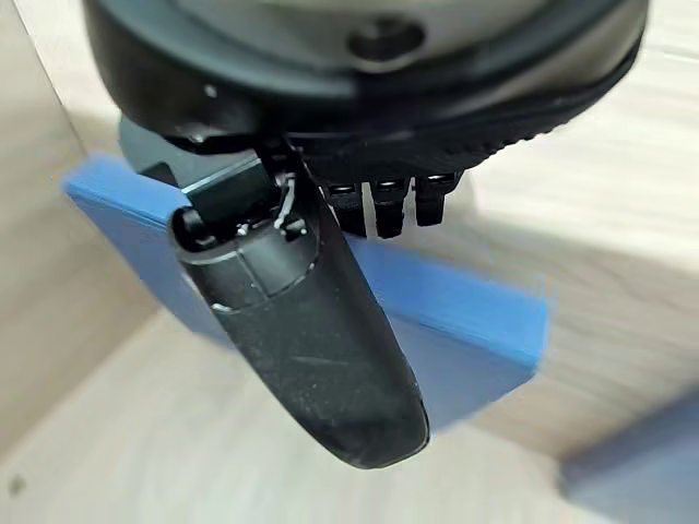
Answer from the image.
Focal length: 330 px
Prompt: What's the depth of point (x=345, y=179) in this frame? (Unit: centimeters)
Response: 8.2 centimeters

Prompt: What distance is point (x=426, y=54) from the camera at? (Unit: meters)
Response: 0.047 meters

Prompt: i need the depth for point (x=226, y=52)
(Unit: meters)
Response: 0.045 meters

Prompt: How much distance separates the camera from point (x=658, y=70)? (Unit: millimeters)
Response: 105 millimeters

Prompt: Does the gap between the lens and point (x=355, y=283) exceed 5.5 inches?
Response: No

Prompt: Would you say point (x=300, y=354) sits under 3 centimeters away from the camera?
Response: No

